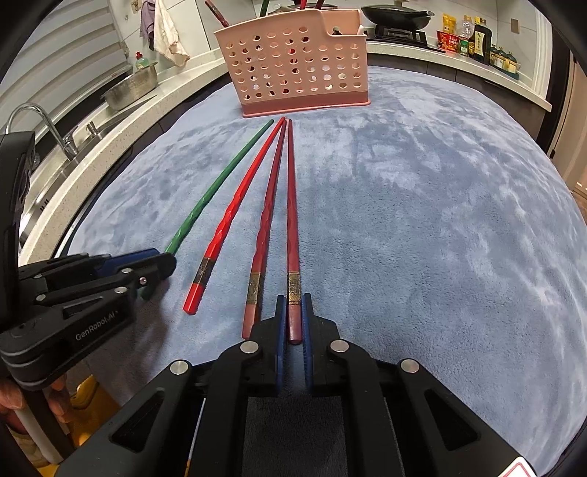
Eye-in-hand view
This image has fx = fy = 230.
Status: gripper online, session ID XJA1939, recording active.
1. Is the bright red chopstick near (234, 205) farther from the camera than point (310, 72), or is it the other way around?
Between the bright red chopstick near (234, 205) and point (310, 72), the one lying at greater depth is point (310, 72).
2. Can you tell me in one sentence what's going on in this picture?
A black gripper is held over a blue-grey covered surface in a kitchen, where red and green chopsticks lie in front of a pinkish perforated basket.
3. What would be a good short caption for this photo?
Chopsticks on a blue-grey surface
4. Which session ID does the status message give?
The session ID is XJA1939.
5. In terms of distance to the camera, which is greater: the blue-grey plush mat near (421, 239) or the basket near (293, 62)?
As for the blue-grey plush mat near (421, 239) and the basket near (293, 62), the farther away is the basket.
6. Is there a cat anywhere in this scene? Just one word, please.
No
